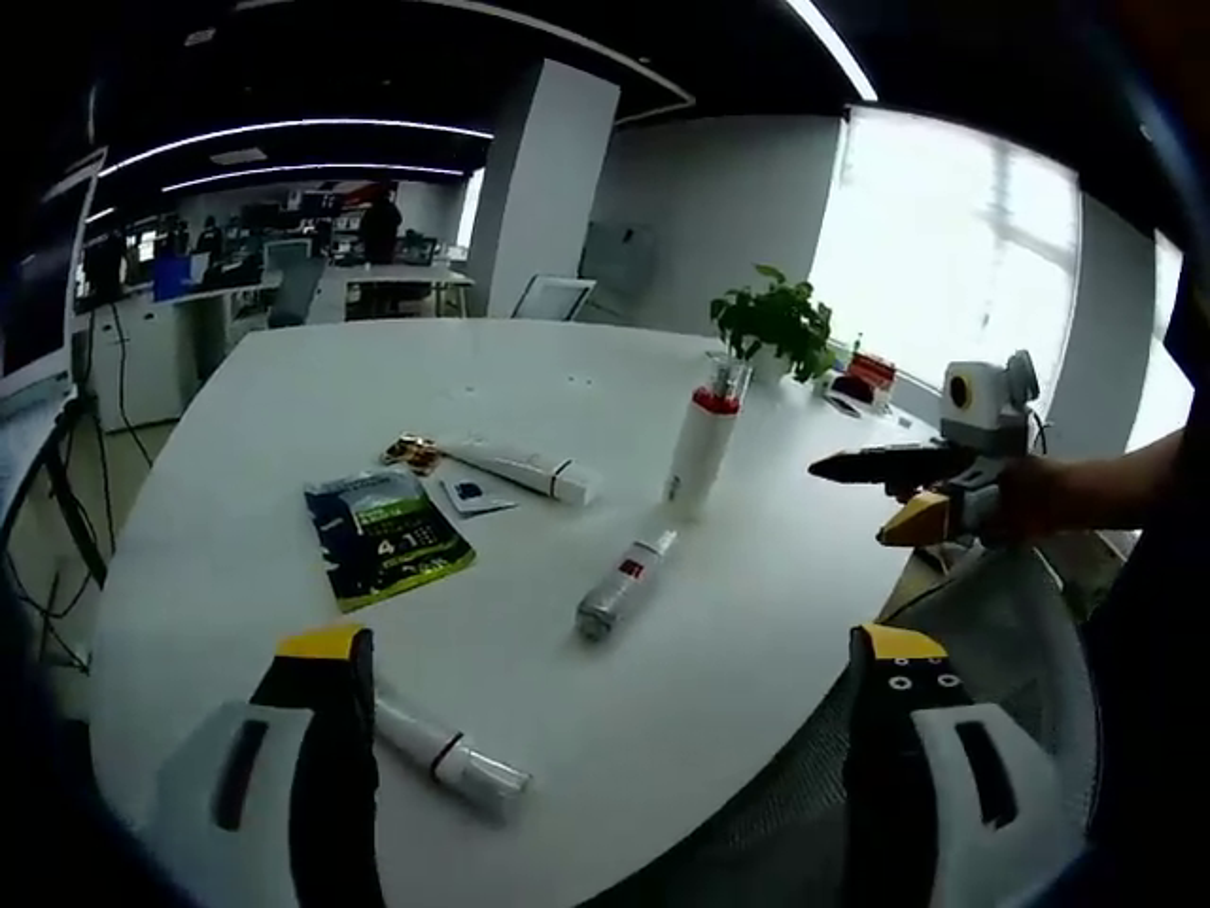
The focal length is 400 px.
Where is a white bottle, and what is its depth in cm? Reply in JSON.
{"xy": [711, 415], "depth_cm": 35.0}
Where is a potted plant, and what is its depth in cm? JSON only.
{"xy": [776, 330], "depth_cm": 97.8}
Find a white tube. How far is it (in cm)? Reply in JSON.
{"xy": [564, 481], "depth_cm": 37.6}
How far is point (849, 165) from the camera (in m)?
1.83
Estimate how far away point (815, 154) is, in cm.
195.2
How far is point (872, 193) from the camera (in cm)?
178.5
